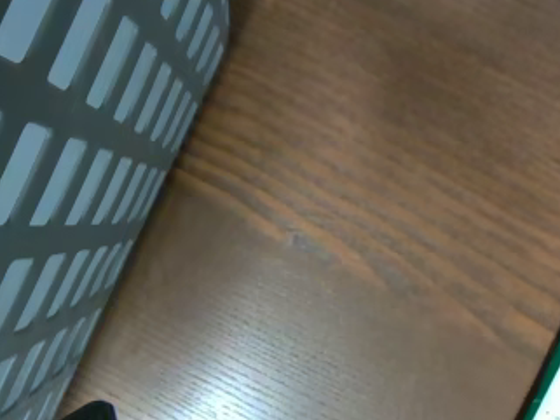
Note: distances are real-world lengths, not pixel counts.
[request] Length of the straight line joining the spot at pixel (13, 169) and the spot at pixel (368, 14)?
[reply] 9.5 inches
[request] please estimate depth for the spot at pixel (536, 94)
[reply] 12.4 inches
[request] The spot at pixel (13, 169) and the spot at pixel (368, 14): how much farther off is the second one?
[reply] 7.4 inches
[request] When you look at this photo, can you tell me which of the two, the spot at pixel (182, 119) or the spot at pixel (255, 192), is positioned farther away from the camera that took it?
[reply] The spot at pixel (255, 192)
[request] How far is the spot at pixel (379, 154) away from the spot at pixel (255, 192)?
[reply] 2.9 inches
